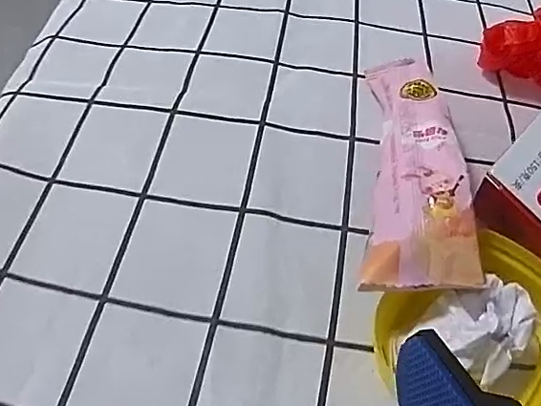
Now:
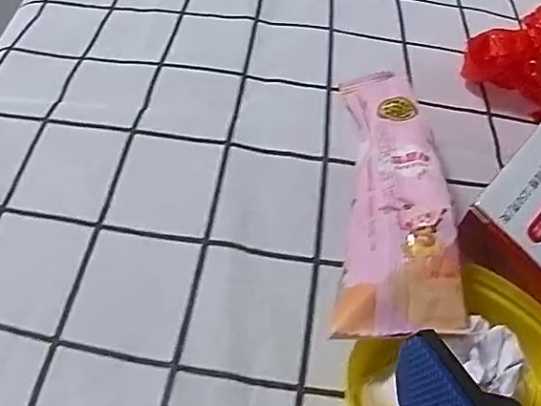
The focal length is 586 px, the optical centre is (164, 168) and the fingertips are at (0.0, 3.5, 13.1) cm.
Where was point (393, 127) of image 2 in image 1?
[414, 106]
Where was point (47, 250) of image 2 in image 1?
[94, 218]
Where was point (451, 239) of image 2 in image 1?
[468, 203]
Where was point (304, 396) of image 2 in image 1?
[334, 349]
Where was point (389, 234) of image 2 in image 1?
[411, 198]
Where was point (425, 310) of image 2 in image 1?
[445, 266]
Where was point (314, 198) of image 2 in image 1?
[342, 173]
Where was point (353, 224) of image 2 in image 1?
[378, 192]
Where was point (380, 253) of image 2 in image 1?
[403, 215]
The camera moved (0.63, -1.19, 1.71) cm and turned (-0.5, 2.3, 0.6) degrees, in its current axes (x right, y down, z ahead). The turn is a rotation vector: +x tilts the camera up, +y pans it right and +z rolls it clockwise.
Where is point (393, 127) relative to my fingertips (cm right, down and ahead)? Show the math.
In image 1: (414, 106)
Lens distortion: too large to triangulate
Depth by eye ≈ 19.1 cm
Right of the camera ≈ 7.9 cm
Down from the camera ≈ -1.4 cm
Offset = (right, down, depth) - fingertips = (7.9, -1.4, 19.1) - (0.0, 3.5, 13.1) = (7.9, -4.9, 6.0) cm
Would the fingertips close on that exact spot? no
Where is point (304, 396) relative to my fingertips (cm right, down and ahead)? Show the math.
In image 1: (334, 349)
Lens distortion: too large to triangulate
Depth by eye ≈ 16.2 cm
Right of the camera ≈ 4.2 cm
Down from the camera ≈ 6.8 cm
Offset = (right, down, depth) - fingertips = (4.2, 6.8, 16.2) - (0.0, 3.5, 13.1) = (4.2, 3.3, 3.1) cm
Would the fingertips close on that exact spot? no
